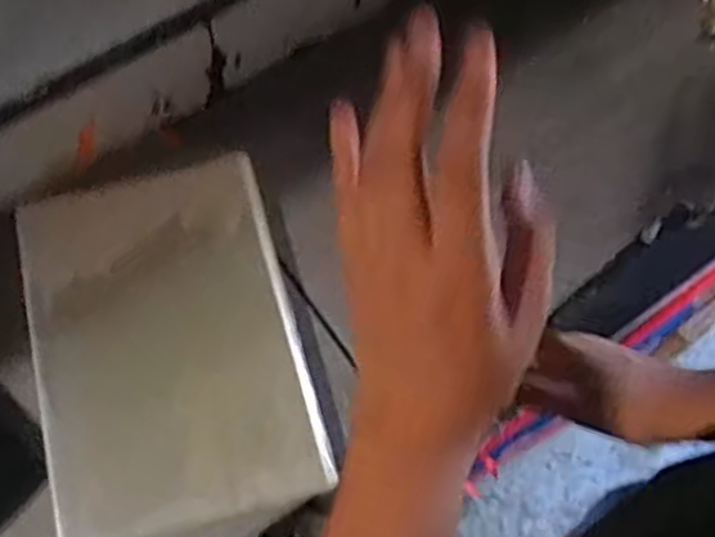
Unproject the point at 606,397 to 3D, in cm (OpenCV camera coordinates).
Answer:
(14.1, 7.2, 48.7)

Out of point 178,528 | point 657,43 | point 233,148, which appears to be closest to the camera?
point 178,528

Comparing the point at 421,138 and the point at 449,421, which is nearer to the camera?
the point at 421,138

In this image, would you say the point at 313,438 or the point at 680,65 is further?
the point at 680,65

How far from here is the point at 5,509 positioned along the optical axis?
51.8 cm

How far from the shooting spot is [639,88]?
74.5cm

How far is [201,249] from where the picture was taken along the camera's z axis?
62.0 cm

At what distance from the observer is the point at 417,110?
0.297 metres

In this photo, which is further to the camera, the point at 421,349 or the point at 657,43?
the point at 657,43

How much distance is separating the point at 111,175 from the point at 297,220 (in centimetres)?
15.1

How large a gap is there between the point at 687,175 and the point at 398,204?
1.755ft

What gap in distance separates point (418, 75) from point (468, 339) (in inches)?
4.12

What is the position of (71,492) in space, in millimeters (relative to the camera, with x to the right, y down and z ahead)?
(-191, 148, 530)

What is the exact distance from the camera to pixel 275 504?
1.784 ft

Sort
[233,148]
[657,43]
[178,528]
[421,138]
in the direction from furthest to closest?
[657,43] > [233,148] > [178,528] > [421,138]

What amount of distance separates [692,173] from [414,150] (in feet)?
1.765

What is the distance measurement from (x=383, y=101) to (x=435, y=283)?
7.3 cm

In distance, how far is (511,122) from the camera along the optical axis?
757mm

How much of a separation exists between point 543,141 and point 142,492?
18.48 inches

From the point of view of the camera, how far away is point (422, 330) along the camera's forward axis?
324mm

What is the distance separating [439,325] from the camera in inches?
12.72

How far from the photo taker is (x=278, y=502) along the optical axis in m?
0.544

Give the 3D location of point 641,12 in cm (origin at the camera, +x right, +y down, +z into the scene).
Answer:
(24.7, -22.6, 72.4)
